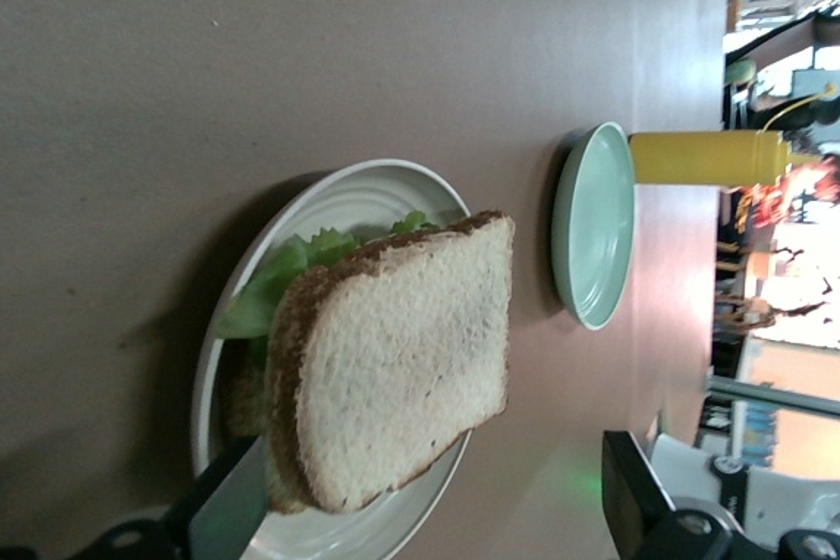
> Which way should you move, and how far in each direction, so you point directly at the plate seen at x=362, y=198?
1.7 inches to the left, 2.7 inches up
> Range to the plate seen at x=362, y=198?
10.8 inches
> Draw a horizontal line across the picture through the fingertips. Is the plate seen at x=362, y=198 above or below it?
above
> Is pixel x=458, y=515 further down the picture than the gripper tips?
yes
